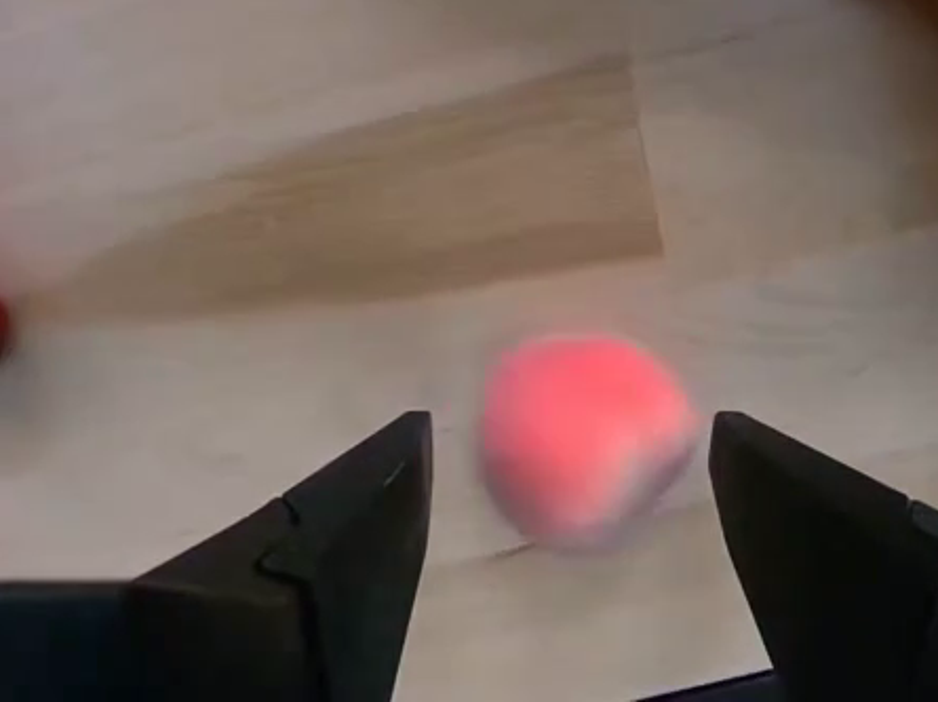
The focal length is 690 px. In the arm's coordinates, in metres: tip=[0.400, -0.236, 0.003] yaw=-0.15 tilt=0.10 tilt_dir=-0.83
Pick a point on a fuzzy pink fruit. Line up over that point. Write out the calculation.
Fuzzy pink fruit: pixel (587, 414)
Where the gripper would land: (576, 412)
Offset right in the picture ≈ 0.002 m
Offset up in the picture ≈ -0.001 m
Picture right, in the arm's axes = (cos(yaw), sin(yaw)) = (cos(-0.15), sin(-0.15)) = (0.989, -0.149)
Picture up, in the arm's axes = (-sin(yaw), cos(yaw)) = (0.149, 0.989)
Move = offset right · picture right + offset up · picture up = 0.002 · (0.989, -0.149) + (-0.001) · (0.149, 0.989) = (0.002, -0.001) m
New position = tip + move = (0.400, -0.236) + (0.002, -0.001) = (0.402, -0.237) m
Length of the move = √(0.002² + (-0.001)²) = 0.002 m
Already lined up (within 0.02 m)? 0.002 < 0.02, so yes
